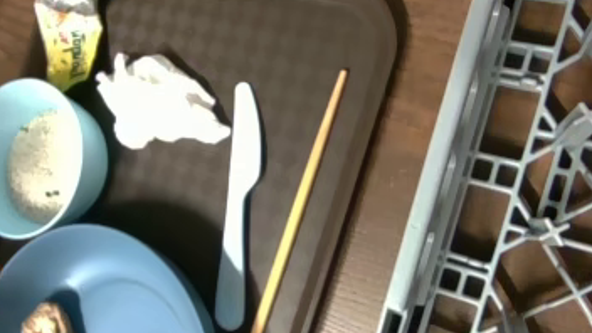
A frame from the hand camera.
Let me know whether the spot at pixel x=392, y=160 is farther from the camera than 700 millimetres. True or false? false
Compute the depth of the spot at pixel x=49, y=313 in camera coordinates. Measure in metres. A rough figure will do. The range from the camera to the spot at pixel x=49, y=313 is 0.40 metres.
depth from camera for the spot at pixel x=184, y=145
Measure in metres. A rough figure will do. In camera coordinates, the spot at pixel x=184, y=145 has a depth of 0.40 metres.
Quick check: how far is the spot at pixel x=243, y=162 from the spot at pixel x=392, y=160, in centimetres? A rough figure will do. Going straight from the spot at pixel x=243, y=162 to the spot at pixel x=392, y=160 covers 10 centimetres.
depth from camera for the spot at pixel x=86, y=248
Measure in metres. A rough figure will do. Looking through the camera, the spot at pixel x=86, y=248 is about 0.39 metres away.
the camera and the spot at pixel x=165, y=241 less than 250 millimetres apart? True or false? false
